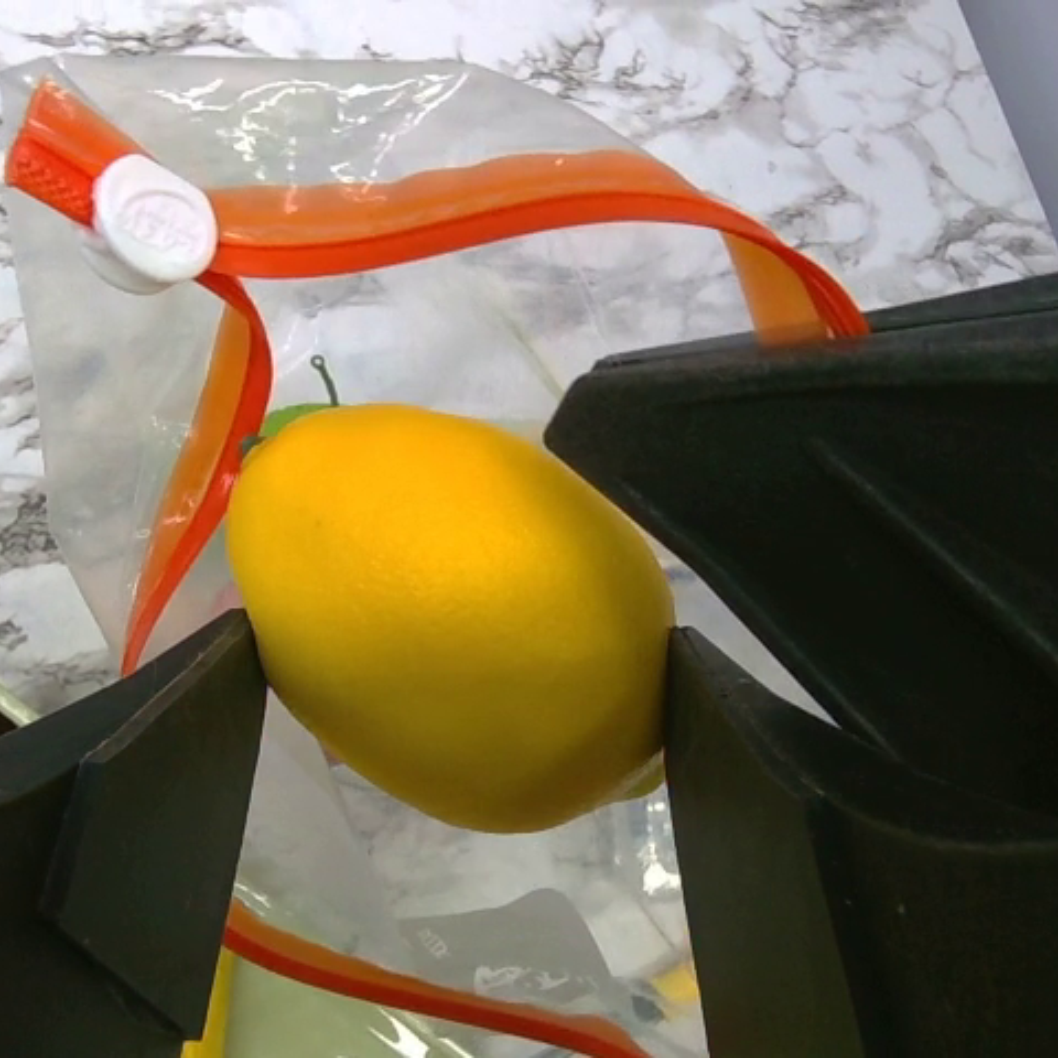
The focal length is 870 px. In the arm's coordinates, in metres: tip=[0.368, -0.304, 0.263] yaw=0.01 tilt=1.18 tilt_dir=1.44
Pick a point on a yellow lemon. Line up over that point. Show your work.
Yellow lemon: pixel (461, 616)
Going straight down, the gripper lands at: (458, 648)
Gap right in the picture ~ -0.008 m
Gap up in the picture ~ 0.000 m
Picture right, in the arm's axes = (cos(yaw), sin(yaw)) = (cos(0.01), sin(0.01)) = (1.000, 0.010)
Picture up, in the arm's axes = (-sin(yaw), cos(yaw)) = (-0.010, 1.000)
Move = gap right * picture right + gap up * picture up = -0.008 * (1.000, 0.010) + 0.000 * (-0.010, 1.000) = (-0.008, 0.000) m
New position = tip + move = (0.368, -0.304) + (-0.008, 0.000) = (0.360, -0.304) m
Distance to move = sqrt((-0.008)**2 + 0.000**2) = 0.008 m
Lined up to begin with (within 0.02 m)? 0.008 < 0.02, so yes
